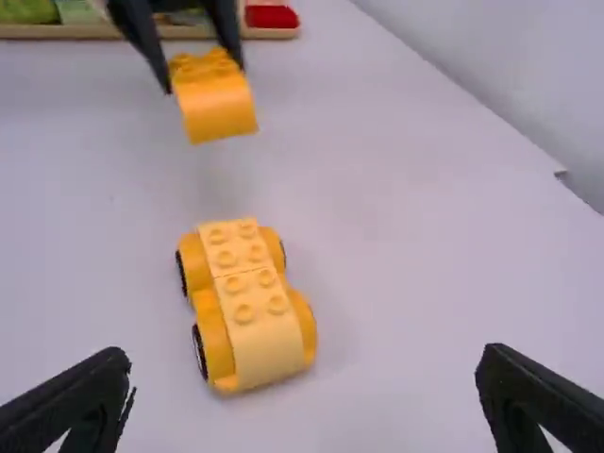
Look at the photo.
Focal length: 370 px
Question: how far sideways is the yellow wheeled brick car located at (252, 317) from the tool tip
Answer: The lateral move that lines the hand up with the yellow wheeled brick car located at (252, 317) is 0.025 m to the left.

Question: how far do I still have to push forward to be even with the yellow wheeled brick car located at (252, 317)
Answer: Only counting the approach direction, the yellow wheeled brick car located at (252, 317) is forward of the fingertip plane by 0.070 m.

